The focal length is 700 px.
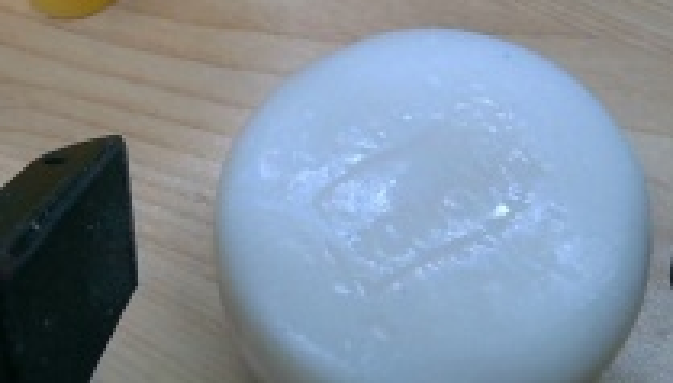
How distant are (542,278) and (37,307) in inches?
2.43

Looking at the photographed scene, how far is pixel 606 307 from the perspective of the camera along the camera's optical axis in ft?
0.307

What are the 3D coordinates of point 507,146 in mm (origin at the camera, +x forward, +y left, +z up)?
(102, -25, 7)

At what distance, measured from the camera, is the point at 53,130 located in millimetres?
154

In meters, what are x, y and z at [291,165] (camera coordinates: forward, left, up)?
(0.104, 0.007, 0.004)

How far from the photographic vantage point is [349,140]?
0.105m

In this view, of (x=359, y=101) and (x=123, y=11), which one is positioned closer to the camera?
(x=359, y=101)

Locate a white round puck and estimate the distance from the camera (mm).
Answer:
[433,239], 97 mm

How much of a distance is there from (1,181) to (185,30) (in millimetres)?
53

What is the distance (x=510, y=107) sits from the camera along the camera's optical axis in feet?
0.344

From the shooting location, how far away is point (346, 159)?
0.340 feet

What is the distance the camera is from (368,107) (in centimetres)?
10.7

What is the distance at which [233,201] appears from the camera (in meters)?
0.103

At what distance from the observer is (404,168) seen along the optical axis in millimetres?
102

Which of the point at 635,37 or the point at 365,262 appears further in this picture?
the point at 635,37

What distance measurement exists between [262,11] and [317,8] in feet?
0.043
